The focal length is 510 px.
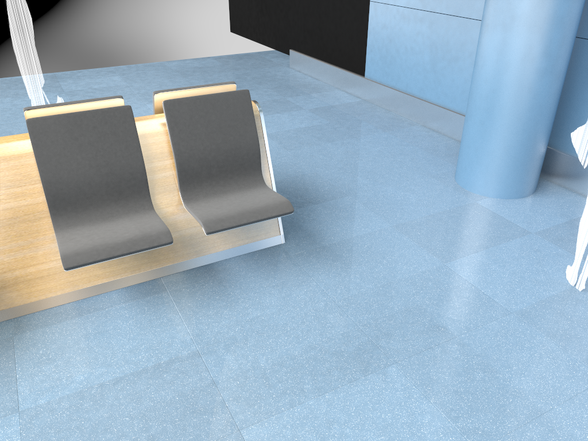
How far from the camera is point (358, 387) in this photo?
7.00 ft

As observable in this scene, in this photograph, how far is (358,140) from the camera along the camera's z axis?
468cm

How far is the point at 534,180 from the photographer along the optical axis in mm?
3646

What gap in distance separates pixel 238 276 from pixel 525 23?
2297 millimetres

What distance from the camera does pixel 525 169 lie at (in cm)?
354

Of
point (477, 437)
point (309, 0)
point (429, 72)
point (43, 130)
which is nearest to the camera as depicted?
point (477, 437)

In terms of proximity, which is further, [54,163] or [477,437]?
[54,163]

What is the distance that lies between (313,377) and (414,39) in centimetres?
381

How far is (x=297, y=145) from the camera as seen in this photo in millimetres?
4564

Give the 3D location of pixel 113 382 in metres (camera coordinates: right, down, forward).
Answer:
(-0.76, 0.69, 2.15)

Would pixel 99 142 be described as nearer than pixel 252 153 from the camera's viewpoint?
Yes

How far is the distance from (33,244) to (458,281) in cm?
221

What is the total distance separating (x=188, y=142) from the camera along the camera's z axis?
2727 mm

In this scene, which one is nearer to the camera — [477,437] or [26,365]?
[477,437]

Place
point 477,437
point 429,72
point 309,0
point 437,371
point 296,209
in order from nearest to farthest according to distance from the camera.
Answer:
point 477,437 → point 437,371 → point 296,209 → point 429,72 → point 309,0

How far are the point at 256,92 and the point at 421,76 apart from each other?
203 centimetres

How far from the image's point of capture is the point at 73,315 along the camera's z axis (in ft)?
8.30

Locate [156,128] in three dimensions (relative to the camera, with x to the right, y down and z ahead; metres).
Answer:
(-0.73, -0.49, 2.72)

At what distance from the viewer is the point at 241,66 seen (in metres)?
7.25

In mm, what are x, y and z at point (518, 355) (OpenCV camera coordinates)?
(1014, 607, 2296)

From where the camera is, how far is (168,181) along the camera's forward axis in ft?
9.10

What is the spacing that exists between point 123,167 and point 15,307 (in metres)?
0.86

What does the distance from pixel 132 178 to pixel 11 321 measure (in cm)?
90
